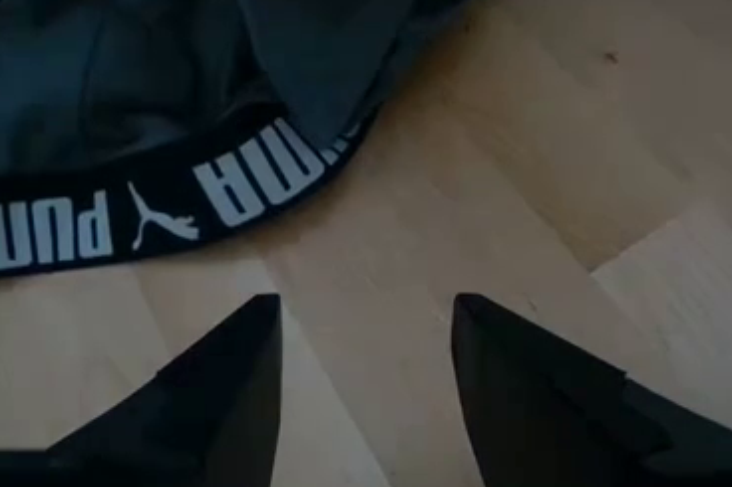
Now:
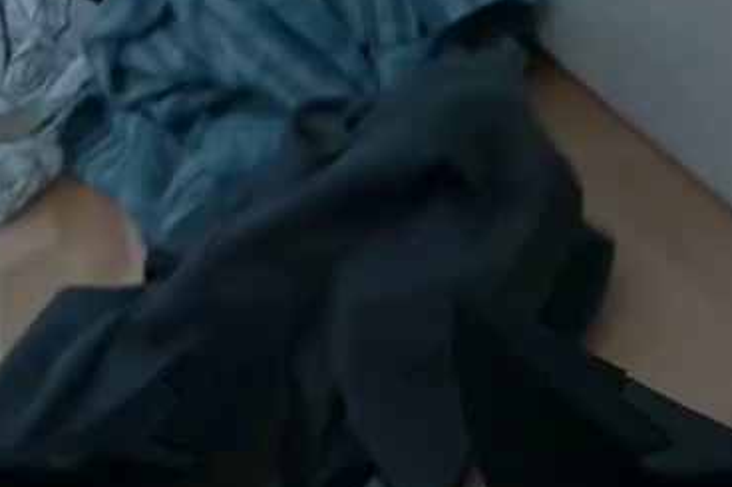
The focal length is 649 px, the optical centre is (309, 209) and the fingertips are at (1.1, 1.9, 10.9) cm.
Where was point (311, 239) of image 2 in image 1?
out of view
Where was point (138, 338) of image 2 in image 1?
[17, 18]
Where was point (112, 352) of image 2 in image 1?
out of view
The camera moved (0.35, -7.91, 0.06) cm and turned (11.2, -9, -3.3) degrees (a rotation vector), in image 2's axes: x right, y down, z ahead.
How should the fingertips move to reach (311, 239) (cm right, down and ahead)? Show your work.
In image 1: out of view, so can't triangulate
Depth by eye ≈ 23.2 cm
Right of the camera = (x - centre x) · depth / focal length = (311 - 309) · 23.2 / 649 = 0.1 cm
Down from the camera = (y - centre y) · depth / focal length = (239 - 209) · 23.2 / 649 = 1.1 cm
Offset = (right, down, depth) - fingertips = (0.1, 1.1, 23.2) - (1.1, 1.9, 10.9) = (-1.0, -0.8, 12.3) cm
Is that point where the fingertips would close? no
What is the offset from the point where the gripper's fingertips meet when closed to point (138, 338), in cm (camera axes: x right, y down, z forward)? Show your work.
In image 1: (17, 18)
Lens distortion: small
Corrected for the turn = (17, 18) rotated by (-11.2, 9, 3.3) degrees = (148, 144)
Disparity in y = 144 - 338 = -194 px
Pixels from centre = 144 - 209 = -65 px
Depth = (focal length · move down - pixels from centre · move ahead) / disparity = (649 · (-7.91) - (-65) · 0.06) / (-194) = (-5133.59 - (-3.9)) / (-194) = -5129.69 / (-194) = 26.4 cm
Right of the camera = (x - centre x) · depth / focal length = (138 - 309) · 26.4 / 649 = -7.0 cm
Down from the camera = (y - centre y) · depth / focal length = (338 - 209) · 26.4 / 649 = 5.2 cm
Offset = (right, down, depth) - fingertips = (-7.0, 5.2, 26.4) - (1.1, 1.9, 10.9) = (-8.1, 3.3, 15.5) cm
Is that point where the fingertips would close? no
